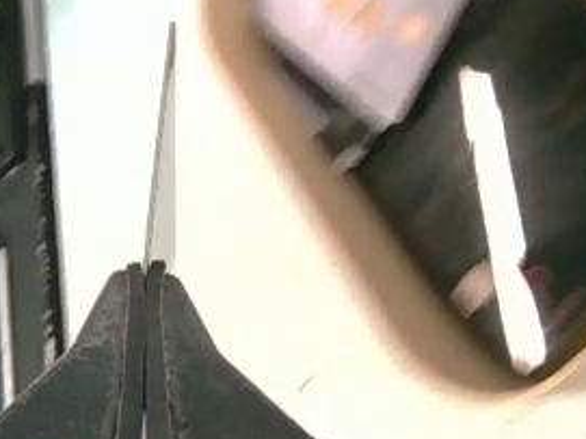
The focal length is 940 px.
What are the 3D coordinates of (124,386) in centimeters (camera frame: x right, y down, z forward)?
(-1.8, 1.7, 9.5)

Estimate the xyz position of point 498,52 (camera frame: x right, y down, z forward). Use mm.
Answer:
(54, -45, 258)

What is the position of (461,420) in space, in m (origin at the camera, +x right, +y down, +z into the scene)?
(0.048, 0.059, 0.288)

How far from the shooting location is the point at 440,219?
0.271 meters

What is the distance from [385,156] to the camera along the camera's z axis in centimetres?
28.5

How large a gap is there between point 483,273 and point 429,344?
0.026 meters

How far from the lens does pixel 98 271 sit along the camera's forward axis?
44.8 centimetres

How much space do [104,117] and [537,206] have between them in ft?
0.849

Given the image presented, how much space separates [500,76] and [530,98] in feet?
0.037

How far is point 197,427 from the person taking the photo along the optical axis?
0.085 meters

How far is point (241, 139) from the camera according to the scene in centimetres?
37.1

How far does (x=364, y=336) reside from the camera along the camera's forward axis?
12.52 inches

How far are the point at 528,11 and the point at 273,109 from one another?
0.088 metres

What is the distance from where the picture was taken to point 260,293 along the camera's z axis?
358mm

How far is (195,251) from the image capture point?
0.388 meters

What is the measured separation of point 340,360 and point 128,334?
8.66 inches

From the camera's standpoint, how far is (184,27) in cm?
40.5
